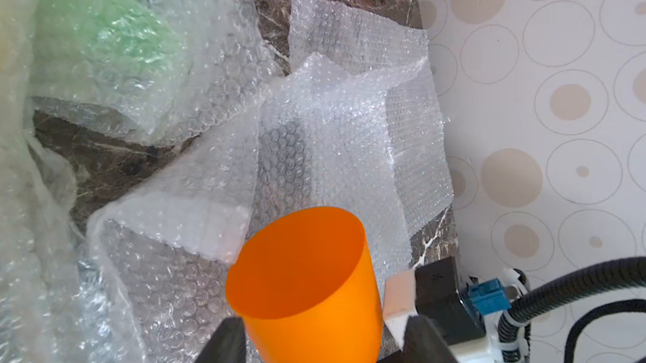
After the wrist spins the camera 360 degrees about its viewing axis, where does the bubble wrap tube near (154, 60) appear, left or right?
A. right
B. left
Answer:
B.
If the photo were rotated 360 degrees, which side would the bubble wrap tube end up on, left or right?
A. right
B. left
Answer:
B.
